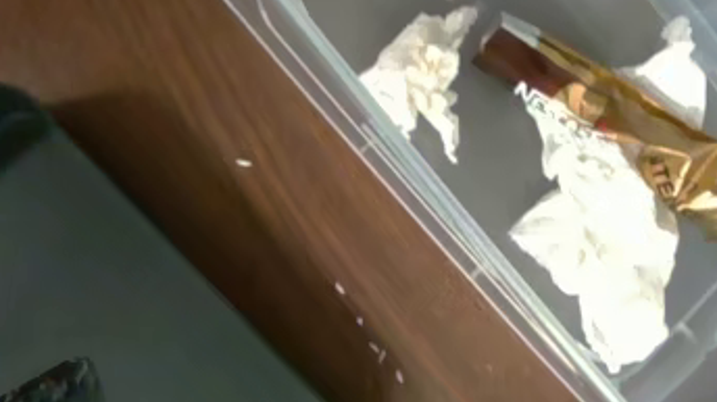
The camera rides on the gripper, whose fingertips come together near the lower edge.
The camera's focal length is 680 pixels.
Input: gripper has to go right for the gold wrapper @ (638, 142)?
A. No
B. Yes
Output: B
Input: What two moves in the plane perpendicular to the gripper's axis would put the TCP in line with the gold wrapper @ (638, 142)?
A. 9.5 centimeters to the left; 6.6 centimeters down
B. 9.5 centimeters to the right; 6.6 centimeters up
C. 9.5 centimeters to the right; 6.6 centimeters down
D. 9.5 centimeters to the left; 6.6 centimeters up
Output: C
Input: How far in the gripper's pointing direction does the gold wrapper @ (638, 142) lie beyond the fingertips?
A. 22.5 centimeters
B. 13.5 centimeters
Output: A
